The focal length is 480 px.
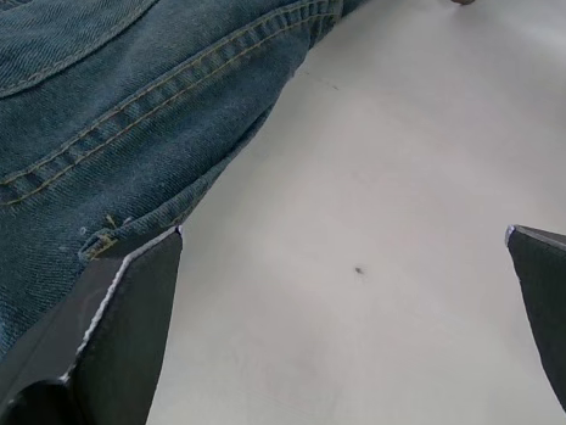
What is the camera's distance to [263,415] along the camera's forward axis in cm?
15.0

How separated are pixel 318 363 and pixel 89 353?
11.4 centimetres

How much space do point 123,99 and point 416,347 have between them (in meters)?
0.140

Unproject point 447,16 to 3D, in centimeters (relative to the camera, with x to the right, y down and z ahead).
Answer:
(11.6, -13.8, 33.1)

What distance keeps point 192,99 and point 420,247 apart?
0.113m

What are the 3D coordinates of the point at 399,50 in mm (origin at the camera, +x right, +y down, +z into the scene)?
(71, -99, 290)

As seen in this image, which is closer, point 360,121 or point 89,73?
point 89,73

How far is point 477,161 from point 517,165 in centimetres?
2.7

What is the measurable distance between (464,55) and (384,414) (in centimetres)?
24.1

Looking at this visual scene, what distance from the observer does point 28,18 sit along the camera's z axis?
188 millimetres

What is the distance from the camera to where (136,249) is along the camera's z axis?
0.083 m

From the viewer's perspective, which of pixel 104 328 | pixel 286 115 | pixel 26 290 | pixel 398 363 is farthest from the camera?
pixel 286 115

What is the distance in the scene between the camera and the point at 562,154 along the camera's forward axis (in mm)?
276

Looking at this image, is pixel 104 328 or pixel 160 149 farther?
pixel 160 149

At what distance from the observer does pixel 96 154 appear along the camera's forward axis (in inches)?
6.45

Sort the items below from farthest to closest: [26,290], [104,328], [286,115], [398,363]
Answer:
[286,115] > [398,363] > [26,290] > [104,328]

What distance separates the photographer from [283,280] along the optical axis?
0.179 m

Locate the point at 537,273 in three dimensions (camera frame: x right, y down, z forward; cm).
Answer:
(4.9, 1.2, 9.0)

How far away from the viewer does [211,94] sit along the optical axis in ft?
0.629

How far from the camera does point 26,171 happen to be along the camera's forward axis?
0.153 m

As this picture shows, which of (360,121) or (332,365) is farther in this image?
(360,121)

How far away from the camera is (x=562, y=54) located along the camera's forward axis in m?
0.351

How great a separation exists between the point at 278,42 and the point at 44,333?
0.180 meters
